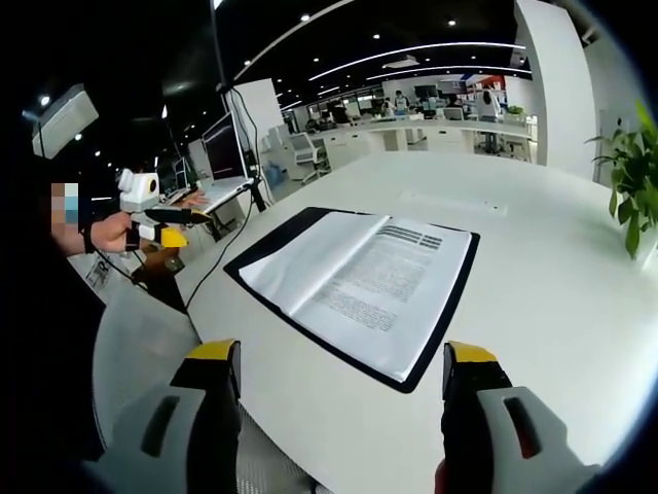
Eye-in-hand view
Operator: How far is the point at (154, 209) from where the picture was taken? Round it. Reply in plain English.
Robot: Roughly 29 cm from the viewpoint.
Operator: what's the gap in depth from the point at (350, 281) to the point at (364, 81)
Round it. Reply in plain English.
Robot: Around 422 cm deeper.
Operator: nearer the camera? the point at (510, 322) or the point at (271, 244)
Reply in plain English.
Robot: the point at (510, 322)
